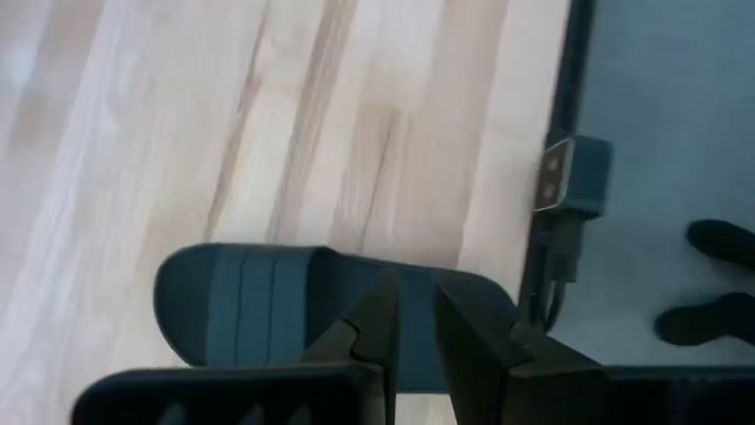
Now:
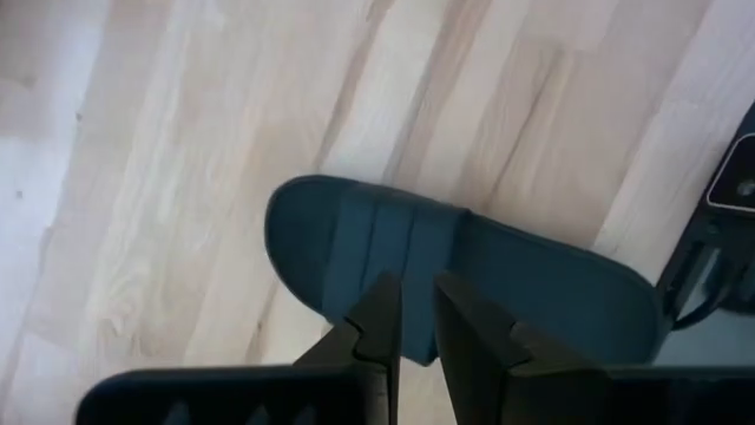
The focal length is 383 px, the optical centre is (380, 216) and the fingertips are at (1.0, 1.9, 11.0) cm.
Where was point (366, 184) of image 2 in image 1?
[245, 245]
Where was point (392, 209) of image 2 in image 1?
[257, 258]
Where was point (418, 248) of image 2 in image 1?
[281, 287]
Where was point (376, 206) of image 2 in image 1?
[244, 258]
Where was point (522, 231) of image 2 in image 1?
[385, 261]
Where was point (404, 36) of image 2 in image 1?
[270, 116]
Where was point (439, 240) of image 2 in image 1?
[298, 276]
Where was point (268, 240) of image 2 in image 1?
[158, 311]
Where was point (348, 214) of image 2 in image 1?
[220, 269]
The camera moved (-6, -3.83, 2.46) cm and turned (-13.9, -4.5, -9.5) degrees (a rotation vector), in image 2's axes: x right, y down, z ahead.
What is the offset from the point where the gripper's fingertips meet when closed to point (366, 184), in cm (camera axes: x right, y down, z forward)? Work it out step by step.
Match in image 1: (245, 245)
Lens distortion: small
Without the rotation = (245, 245) rotated by (13.9, 4.5, 9.5) degrees = (281, 132)
Disparity in x = 281 - 366 = -85 px
Pixels from centre = 281 - 380 = -99 px
Depth = (focal length * move right - pixels from centre * move ahead) / disparity = (383 * (-6) - (-99) * 2.46) / (-85) = (-2298 - (-243.54)) / (-85) = -2054.46 / (-85) = 24.2 cm
Right of the camera = (x - centre x) * depth / focal length = (366 - 380) * 24.2 / 383 = -0.9 cm
Down from the camera = (y - centre y) * depth / focal length = (184 - 216) * 24.2 / 383 = -2.0 cm
From the fingertips = (right, down, depth) - fingertips = (-0.9, -2.0, 24.2) - (1.0, 1.9, 11.0) = (-1.9, -3.9, 13.2) cm
Between the fingers? no
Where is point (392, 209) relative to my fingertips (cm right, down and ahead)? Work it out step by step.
Match in image 1: (257, 258)
Lens distortion: small
Without the rotation = (257, 258) rotated by (13.9, 4.5, 9.5) degrees = (291, 147)
Disparity in x = 291 - 392 = -101 px
Pixels from centre = 291 - 380 = -89 px
Depth = (focal length * move right - pixels from centre * move ahead) / disparity = (383 * (-6) - (-89) * 2.46) / (-101) = (-2298 - (-218.94)) / (-101) = -2079.06 / (-101) = 20.6 cm
Right of the camera = (x - centre x) * depth / focal length = (392 - 380) * 20.6 / 383 = 0.6 cm
Down from the camera = (y - centre y) * depth / focal length = (209 - 216) * 20.6 / 383 = -0.4 cm
From the fingertips = (right, down, depth) - fingertips = (0.6, -0.4, 20.6) - (1.0, 1.9, 11.0) = (-0.4, -2.3, 9.6) cm
Between the fingers? no
